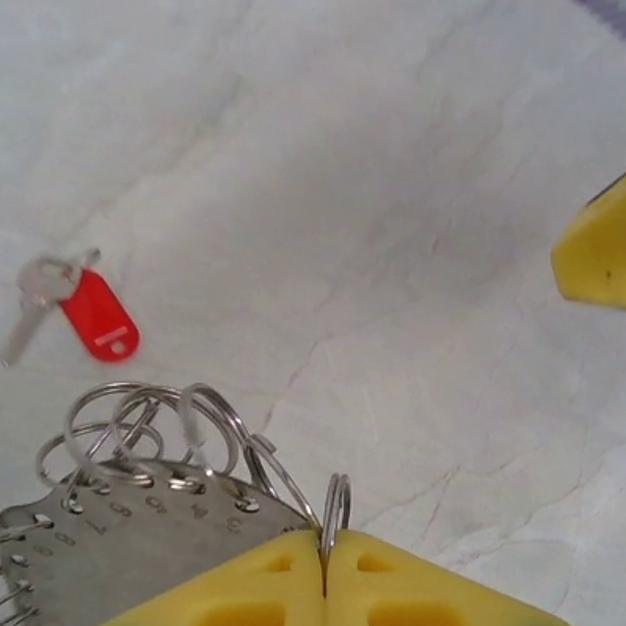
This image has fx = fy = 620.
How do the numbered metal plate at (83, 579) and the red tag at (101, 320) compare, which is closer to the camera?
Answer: The numbered metal plate
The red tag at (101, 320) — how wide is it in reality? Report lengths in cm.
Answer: 2.1 centimetres
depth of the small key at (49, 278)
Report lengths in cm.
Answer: 26.4 centimetres
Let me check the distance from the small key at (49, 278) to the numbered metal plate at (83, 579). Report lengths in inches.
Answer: 6.3 inches
